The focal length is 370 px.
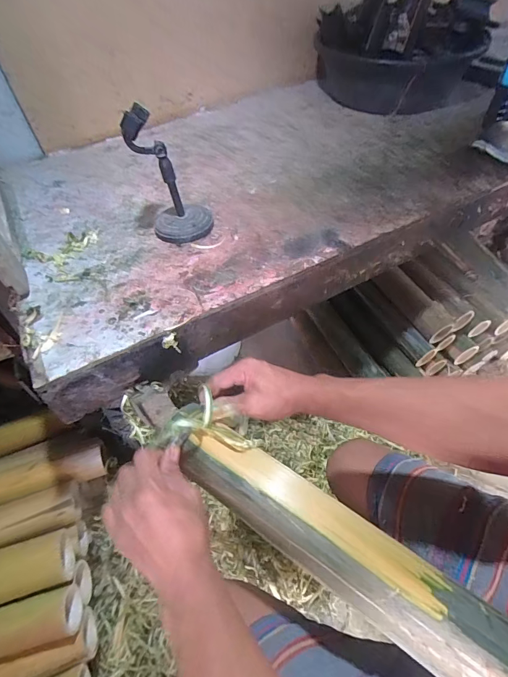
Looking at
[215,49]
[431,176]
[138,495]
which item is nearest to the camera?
[138,495]

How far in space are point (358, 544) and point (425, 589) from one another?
0.200ft

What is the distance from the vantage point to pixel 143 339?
524mm

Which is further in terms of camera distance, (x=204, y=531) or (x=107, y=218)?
(x=107, y=218)

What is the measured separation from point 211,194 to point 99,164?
1.009 feet

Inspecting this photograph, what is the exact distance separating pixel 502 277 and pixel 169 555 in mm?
1243

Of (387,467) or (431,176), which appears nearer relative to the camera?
(387,467)

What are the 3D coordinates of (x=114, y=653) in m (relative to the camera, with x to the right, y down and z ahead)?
(-0.248, 0.562, 0.655)

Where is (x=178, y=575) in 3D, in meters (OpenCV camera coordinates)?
(-0.064, 0.201, 0.312)

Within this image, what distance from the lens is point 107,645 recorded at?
2.162 feet

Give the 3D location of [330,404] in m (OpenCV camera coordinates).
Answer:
(0.085, 0.074, 0.412)

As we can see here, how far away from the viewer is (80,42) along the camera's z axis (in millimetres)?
792

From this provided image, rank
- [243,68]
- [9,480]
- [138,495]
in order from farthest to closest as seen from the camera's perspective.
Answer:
[243,68]
[9,480]
[138,495]

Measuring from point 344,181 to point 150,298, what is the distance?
0.490m

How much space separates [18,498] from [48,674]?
0.275 metres

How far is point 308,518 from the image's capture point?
1.180ft

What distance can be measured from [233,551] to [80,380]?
1.406ft

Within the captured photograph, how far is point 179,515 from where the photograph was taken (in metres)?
0.335

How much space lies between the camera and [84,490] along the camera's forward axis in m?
0.775

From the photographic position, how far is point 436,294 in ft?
3.270

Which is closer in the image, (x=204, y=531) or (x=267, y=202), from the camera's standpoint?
(x=204, y=531)

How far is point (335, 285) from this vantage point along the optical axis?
0.698 meters

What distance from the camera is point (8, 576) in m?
0.607
